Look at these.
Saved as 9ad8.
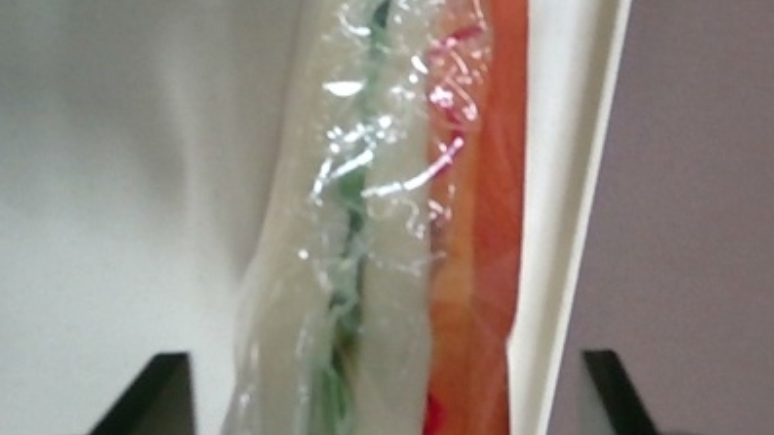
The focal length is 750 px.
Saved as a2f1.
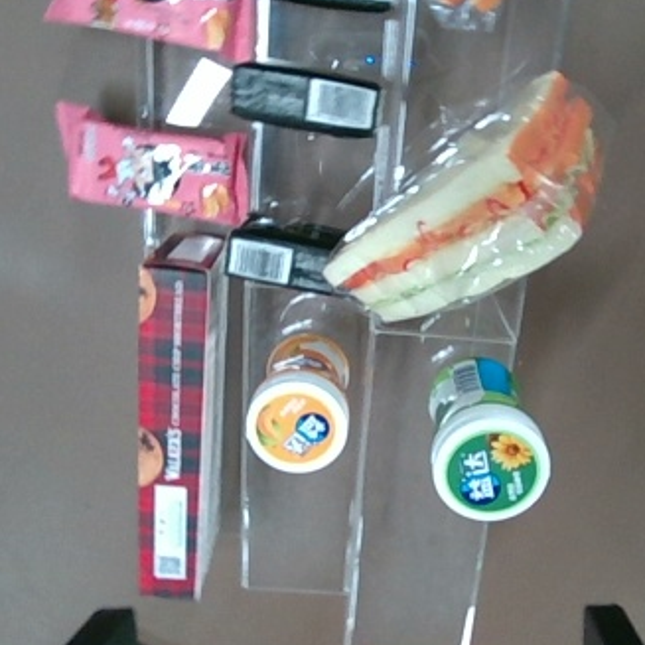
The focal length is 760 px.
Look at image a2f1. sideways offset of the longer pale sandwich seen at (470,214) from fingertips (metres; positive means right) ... +0.031
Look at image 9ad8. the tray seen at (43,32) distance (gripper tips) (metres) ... 0.122
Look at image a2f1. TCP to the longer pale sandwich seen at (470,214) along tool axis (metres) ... 0.161
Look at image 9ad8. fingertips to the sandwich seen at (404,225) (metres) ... 0.029
